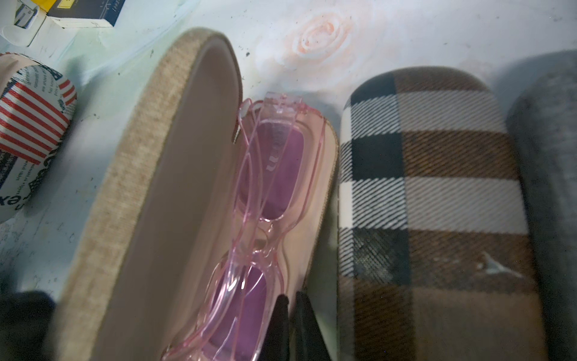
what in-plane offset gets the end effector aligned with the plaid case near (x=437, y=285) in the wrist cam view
right 0.046 m; up 0.034 m

